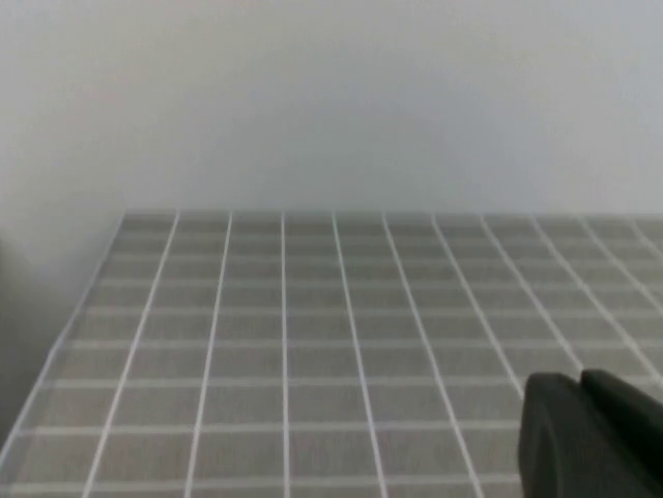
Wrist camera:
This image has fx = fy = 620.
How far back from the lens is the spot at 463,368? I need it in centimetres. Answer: The spot at 463,368 sits about 38.9 cm away.
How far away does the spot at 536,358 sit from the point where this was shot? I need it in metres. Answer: 0.399 m from the camera.
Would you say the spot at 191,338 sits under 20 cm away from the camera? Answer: No.
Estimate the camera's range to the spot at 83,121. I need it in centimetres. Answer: Looks like 47.3 cm.
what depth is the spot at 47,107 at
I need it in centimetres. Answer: Maybe 46.3 cm.
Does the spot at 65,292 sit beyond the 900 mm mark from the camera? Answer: No.
